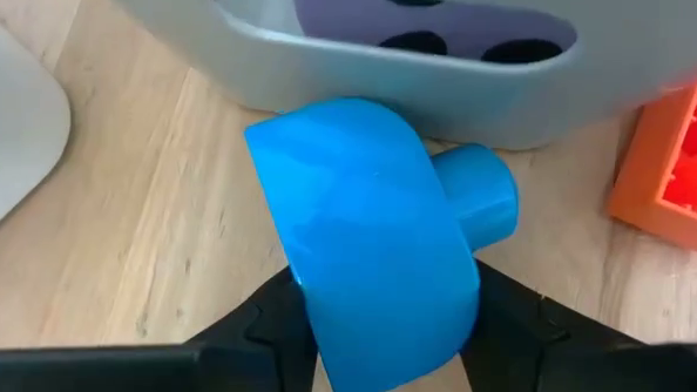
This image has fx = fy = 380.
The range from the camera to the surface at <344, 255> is 8 cm.
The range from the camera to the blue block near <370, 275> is 8 cm.
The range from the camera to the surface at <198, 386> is 4 cm.
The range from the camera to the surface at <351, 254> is 8 cm.
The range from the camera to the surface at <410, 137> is 9 cm.
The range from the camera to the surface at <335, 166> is 8 cm.
